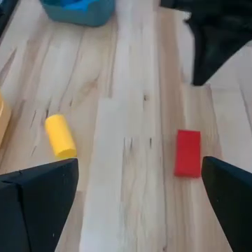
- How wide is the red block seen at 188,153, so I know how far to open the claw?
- approx. 3.1 cm
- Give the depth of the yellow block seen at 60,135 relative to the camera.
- approx. 31.0 cm
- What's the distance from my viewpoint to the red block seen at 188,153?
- approx. 28.7 cm
